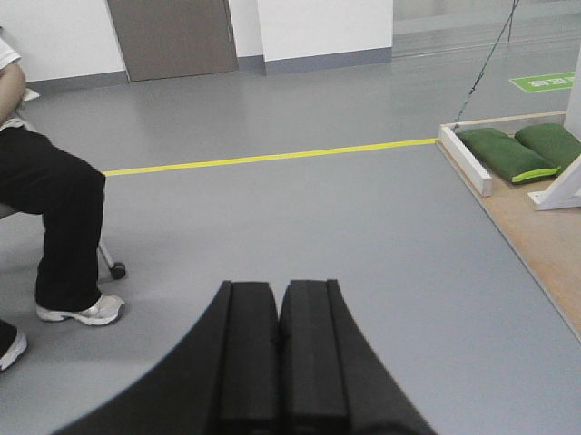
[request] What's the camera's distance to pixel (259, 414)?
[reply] 86 millimeters.
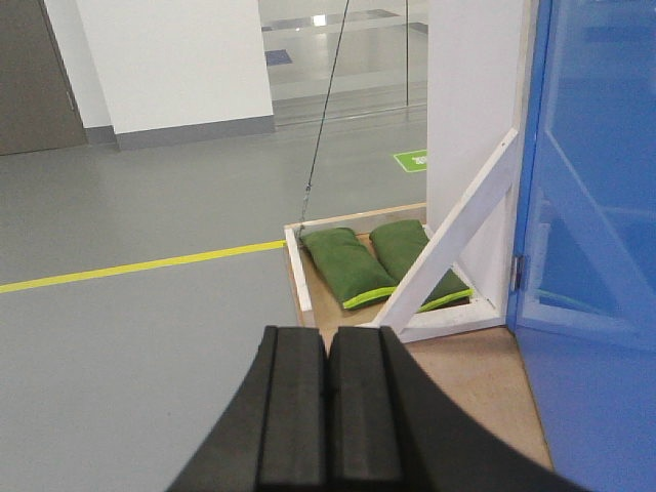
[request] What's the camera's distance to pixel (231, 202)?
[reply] 2343 millimeters.
